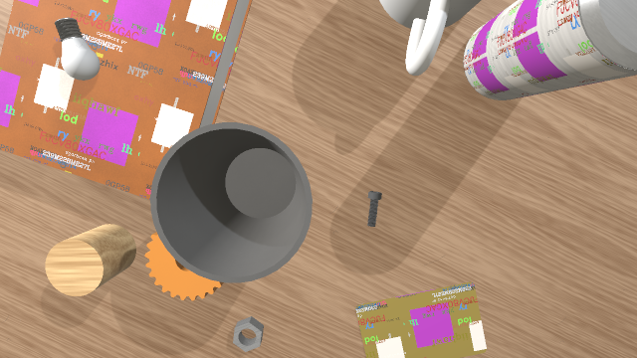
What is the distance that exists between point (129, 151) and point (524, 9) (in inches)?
9.08

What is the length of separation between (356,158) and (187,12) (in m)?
0.141

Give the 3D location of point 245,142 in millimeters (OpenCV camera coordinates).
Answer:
(-44, -22, 247)

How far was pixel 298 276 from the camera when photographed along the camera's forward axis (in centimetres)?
29.3

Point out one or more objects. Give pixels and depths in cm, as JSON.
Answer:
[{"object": "cylinder", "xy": [90, 260], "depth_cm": 25.0}, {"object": "bulb", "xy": [76, 51], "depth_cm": 23.1}, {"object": "can", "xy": [552, 47], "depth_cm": 16.8}, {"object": "card", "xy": [424, 324], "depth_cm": 29.3}, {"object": "nut", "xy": [245, 341], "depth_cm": 29.3}, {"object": "cup", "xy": [231, 202], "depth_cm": 28.4}]

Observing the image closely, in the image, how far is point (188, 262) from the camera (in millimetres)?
201

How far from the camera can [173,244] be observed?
0.202 metres

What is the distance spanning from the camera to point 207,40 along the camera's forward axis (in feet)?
0.806

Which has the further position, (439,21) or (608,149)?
(608,149)

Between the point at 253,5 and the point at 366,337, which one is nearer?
the point at 253,5

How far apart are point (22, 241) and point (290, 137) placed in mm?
208

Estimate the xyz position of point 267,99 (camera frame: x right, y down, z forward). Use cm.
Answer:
(-3.5, -5.4, 28.0)

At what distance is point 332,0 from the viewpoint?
272mm

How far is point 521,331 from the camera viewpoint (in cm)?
29.3

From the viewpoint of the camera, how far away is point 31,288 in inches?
11.75

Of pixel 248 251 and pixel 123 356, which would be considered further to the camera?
pixel 123 356

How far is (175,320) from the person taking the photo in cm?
29.8

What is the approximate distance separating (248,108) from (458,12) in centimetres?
14.5
